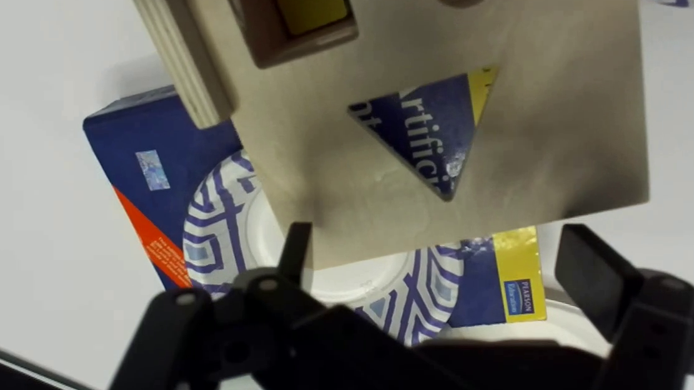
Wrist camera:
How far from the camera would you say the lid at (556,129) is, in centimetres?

Roughly 14.7 centimetres from the viewpoint.

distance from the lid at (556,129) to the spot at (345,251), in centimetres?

roughly 8.6 centimetres

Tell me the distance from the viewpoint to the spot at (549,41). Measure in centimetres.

The depth is 13.4 centimetres.

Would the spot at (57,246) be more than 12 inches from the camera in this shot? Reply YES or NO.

YES

